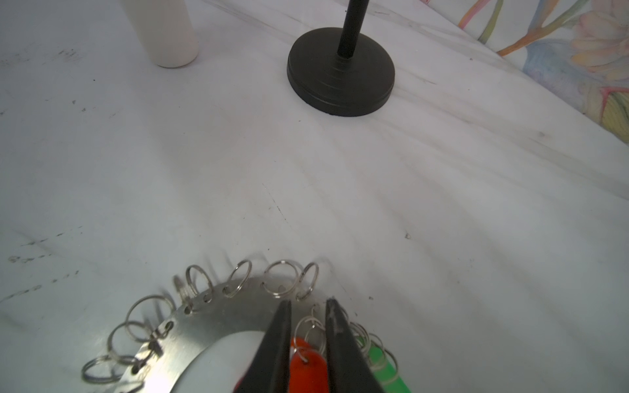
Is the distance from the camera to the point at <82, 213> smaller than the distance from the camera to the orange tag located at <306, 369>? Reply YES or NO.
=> NO
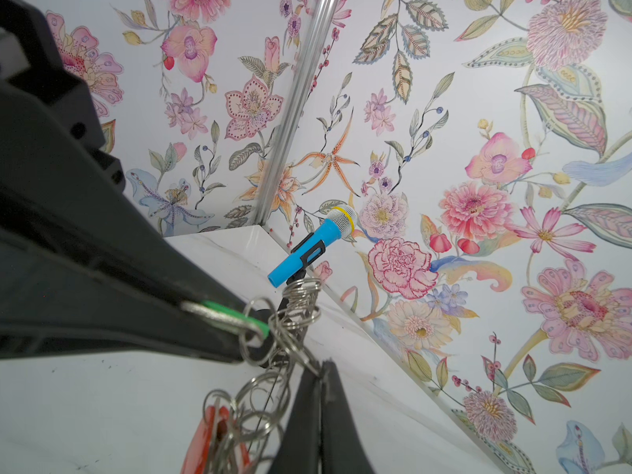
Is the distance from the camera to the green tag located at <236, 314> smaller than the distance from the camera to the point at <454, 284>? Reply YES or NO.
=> YES
